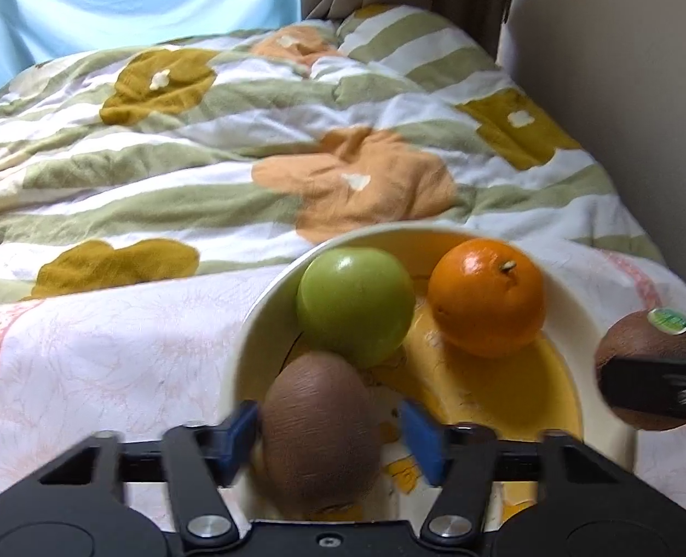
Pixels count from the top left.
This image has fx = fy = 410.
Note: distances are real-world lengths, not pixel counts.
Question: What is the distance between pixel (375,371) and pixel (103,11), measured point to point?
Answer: 54.4 inches

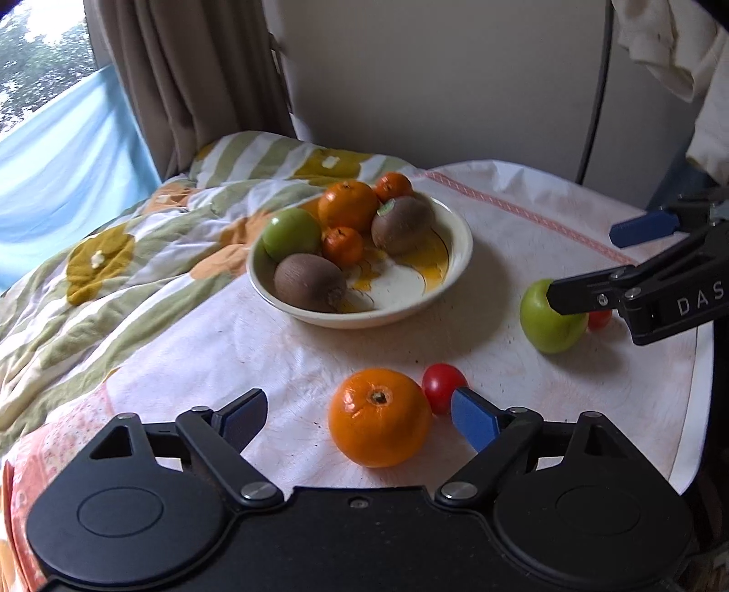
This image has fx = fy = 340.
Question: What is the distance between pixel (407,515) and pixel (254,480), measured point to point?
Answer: 1.3 inches

